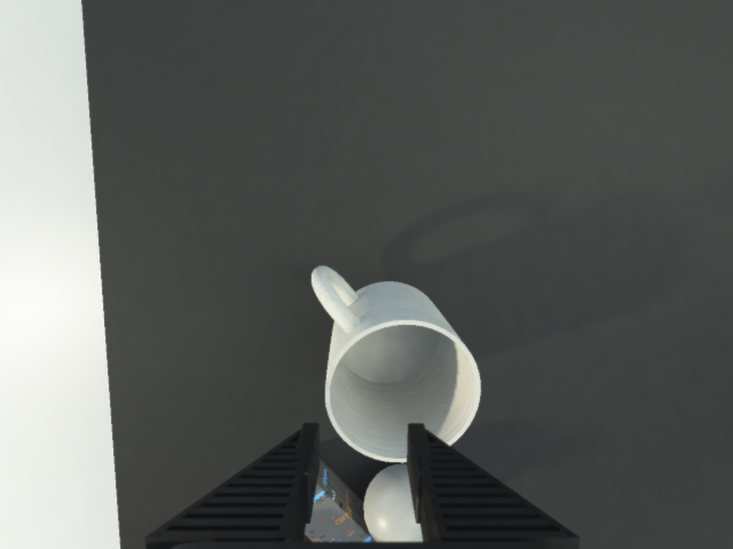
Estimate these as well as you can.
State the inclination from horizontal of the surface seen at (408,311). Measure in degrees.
89°
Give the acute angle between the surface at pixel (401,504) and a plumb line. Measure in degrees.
42°
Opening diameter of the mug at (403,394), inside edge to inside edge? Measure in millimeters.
75 millimetres
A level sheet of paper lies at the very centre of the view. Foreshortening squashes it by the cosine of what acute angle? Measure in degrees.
13°
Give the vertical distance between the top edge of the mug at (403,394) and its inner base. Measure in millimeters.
81 millimetres
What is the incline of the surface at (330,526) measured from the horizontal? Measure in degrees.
0°
